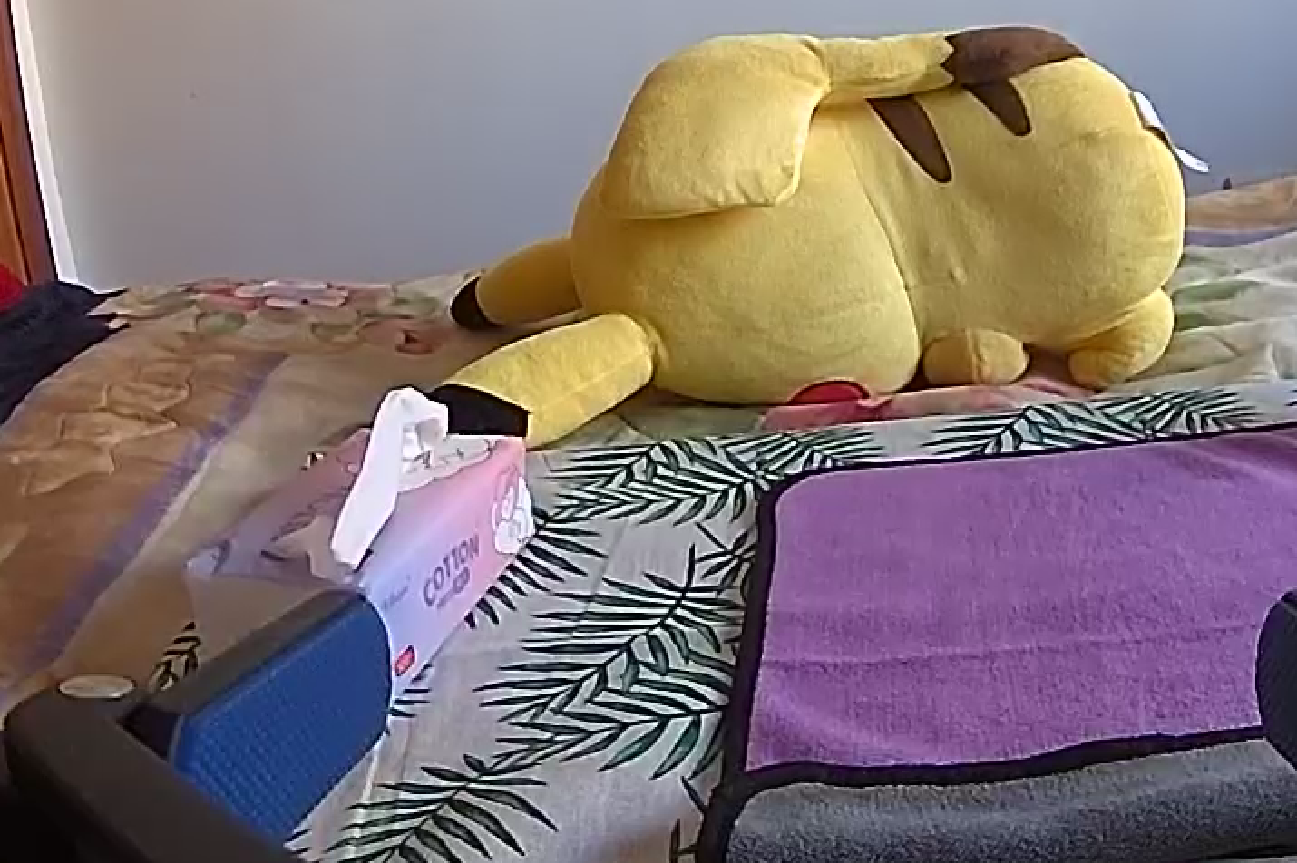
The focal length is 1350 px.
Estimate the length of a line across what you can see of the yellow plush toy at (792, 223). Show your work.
Actual size ≈ 45.0 cm
Edge pixels: (524, 251), (1179, 184)
Apparent size = √((1179 - 524)² + (251 - 184)²) = 658 px
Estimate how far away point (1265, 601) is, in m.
0.493
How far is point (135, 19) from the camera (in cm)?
177.0
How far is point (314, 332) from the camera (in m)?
0.956
